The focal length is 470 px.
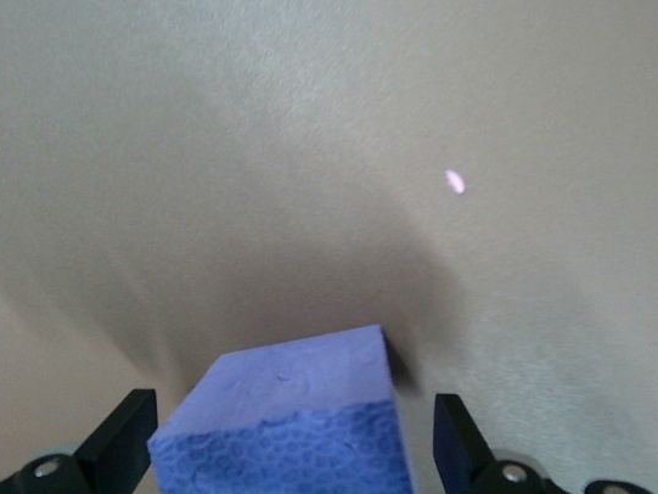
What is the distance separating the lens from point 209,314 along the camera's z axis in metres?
0.172

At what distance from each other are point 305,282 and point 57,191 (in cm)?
9.7

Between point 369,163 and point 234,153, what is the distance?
47 millimetres

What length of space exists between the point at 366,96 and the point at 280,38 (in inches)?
1.39

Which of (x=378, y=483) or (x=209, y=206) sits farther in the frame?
(x=209, y=206)

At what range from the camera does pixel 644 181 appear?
15.6 centimetres

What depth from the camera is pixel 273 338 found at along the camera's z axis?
0.171m

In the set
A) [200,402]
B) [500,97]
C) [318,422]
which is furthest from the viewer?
[500,97]

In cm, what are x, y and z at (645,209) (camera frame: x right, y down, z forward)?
(10.6, -1.2, 15.7)

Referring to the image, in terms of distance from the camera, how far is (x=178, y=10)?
0.159 meters

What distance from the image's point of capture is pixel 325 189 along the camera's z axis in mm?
163

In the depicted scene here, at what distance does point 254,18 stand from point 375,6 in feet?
0.134

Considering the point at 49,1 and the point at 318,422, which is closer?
the point at 318,422

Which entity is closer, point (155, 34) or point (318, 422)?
point (318, 422)

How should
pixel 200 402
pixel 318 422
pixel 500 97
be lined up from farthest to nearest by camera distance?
1. pixel 500 97
2. pixel 200 402
3. pixel 318 422

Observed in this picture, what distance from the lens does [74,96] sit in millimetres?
165

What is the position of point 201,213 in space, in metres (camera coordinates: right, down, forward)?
(-0.046, -0.012, 0.167)

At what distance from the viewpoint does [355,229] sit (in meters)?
0.164

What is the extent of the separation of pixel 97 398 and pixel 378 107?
0.150 m

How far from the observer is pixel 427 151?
0.159 metres

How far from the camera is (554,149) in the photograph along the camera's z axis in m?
0.156

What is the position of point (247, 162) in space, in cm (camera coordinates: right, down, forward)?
(-2.8, -3.0, 16.4)
